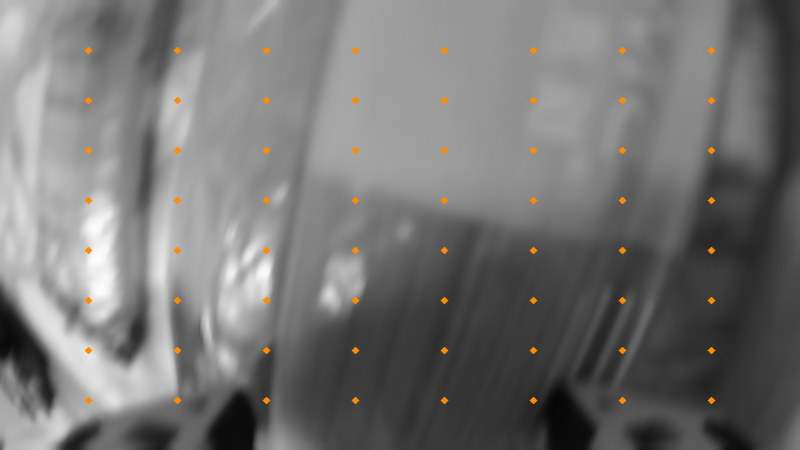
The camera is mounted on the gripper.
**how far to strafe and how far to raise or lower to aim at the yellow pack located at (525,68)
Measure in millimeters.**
right: 19 mm, up: 70 mm

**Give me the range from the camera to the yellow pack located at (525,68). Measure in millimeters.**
around 74 mm

